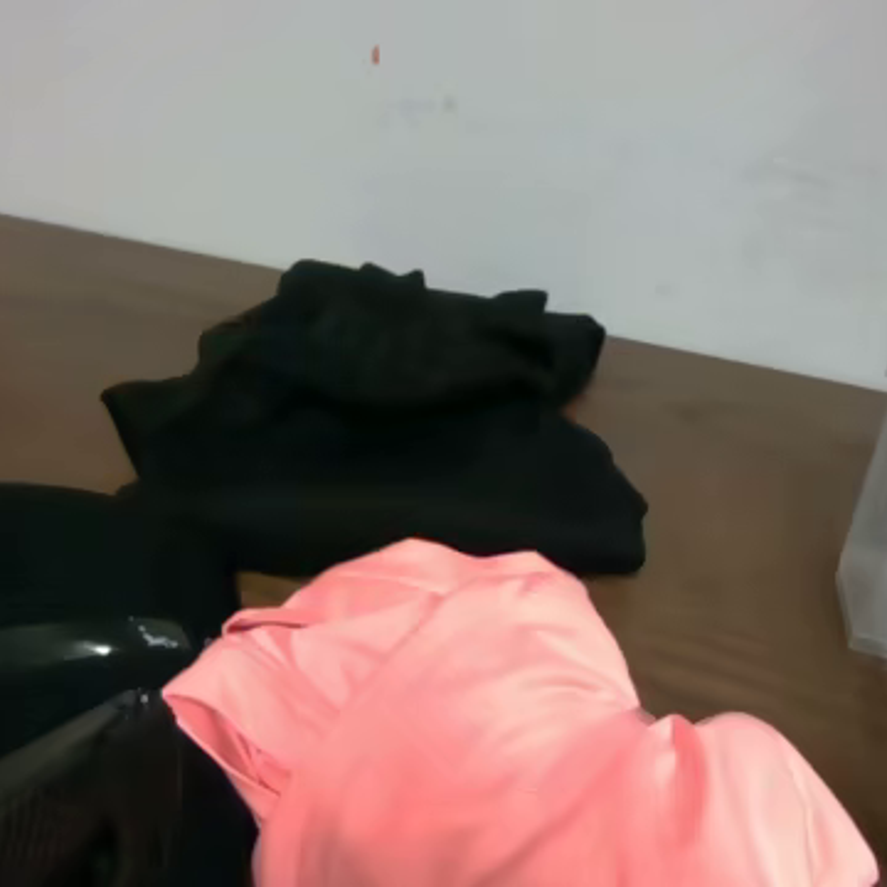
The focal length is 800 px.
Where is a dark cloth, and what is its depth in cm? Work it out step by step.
Location: (358, 429)
Edge pixels: (114, 417), (562, 417)
Size in pixels = 562 - 114 = 448 px
True size ≈ 21.3 cm
Distance from the camera = focal length * true size / size in pixels = 800 * 21.3 / 448 = 38.0 cm
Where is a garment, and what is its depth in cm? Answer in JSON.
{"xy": [407, 705], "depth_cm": 24.1}
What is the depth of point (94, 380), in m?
0.450
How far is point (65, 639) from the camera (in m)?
0.245
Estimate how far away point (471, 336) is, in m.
0.423
